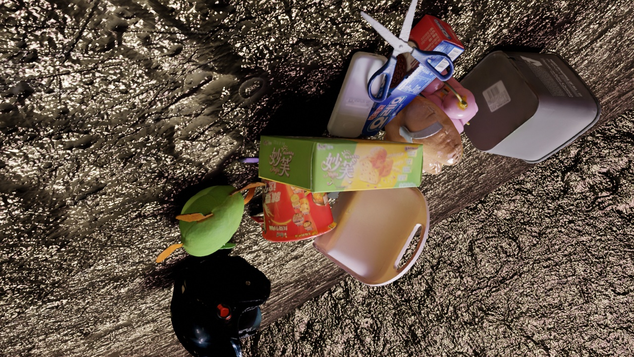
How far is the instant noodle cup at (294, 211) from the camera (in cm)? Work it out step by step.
Opposite edges: (252, 216), (332, 216)
Actual size across the view: about 14.7 cm
Size in pixels = 332 - 252 = 80 px
Focal length: about 450 px
Depth = focal length * actual size / size in pixels = 450 * 14.7 / 80 = 82.7 cm
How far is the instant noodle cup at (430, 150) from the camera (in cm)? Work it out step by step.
Opposite edges: (383, 138), (460, 138)
Actual size across the view: about 15.5 cm
Size in pixels = 460 - 383 = 77 px
Depth = focal length * actual size / size in pixels = 450 * 15.5 / 77 = 90.6 cm
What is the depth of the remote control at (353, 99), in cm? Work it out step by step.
Opposite edges: (371, 53), (340, 137)
Actual size across the view: about 13.2 cm
Size in pixels = sqrt((371 - 340)^2 + (137 - 53)^2) = 90 px
Depth = focal length * actual size / size in pixels = 450 * 13.2 / 90 = 66.0 cm
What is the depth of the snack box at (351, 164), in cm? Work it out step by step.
Opposite edges: (258, 163), (421, 169)
Actual size across the view: about 25.2 cm
Size in pixels = sqrt((421 - 258)^2 + (169 - 163)^2) = 163 px
Depth = focal length * actual size / size in pixels = 450 * 25.2 / 163 = 69.6 cm
